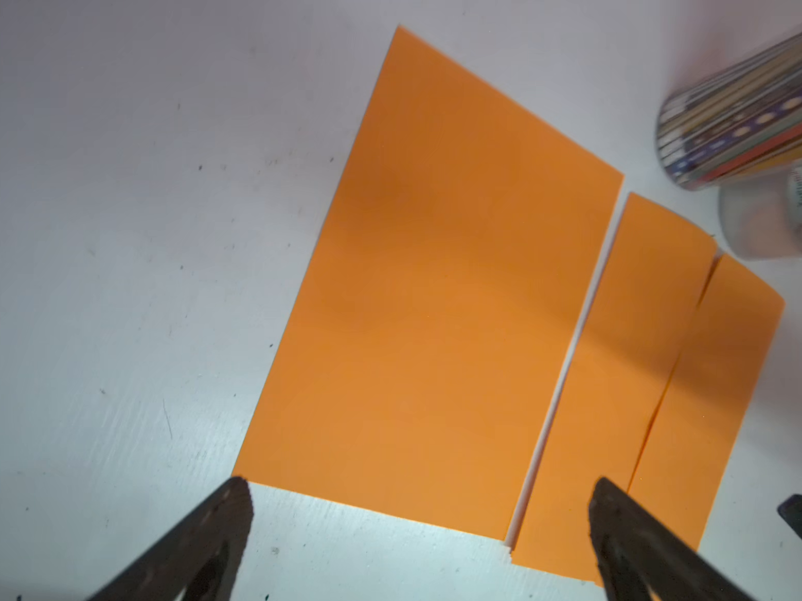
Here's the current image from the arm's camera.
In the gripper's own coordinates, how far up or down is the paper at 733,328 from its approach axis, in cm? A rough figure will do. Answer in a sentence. In the end effector's frame, the vertical correction needed to align with the paper at 733,328 is 8cm down.
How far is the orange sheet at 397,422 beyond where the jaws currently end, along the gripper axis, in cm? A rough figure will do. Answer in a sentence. Along the tool axis, the orange sheet at 397,422 sits beyond the tool tip by 12cm.
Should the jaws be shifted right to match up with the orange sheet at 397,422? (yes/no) no
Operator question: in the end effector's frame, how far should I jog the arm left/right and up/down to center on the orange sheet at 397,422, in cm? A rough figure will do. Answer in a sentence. In the end effector's frame, pointing the fingers straight at the orange sheet at 397,422 calls for a shift of 1cm left and 9cm down.
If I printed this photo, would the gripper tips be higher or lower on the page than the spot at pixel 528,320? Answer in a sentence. In the photo, the gripper tips appear lower than the spot at pixel 528,320.
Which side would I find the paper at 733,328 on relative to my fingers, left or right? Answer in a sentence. The side of the gripper that the paper at 733,328 is on is the right.
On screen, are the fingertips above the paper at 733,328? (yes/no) No.
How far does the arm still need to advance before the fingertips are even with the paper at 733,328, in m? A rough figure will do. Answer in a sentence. The gripper's remaining advance to be level with the paper at 733,328 is 0.22m.
